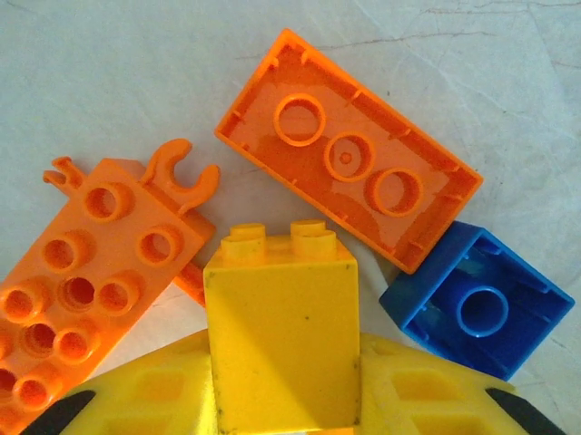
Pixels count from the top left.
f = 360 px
Q1. Would it be a mistake to describe the yellow brick at x=283, y=301 as being to the right of the two-stud blue brick at x=477, y=305 in this photo?
A1. yes

Q2. Suppose the two-stud blue brick at x=477, y=305 gets nudged to the right in the picture; would it end up more centred?
A2. no

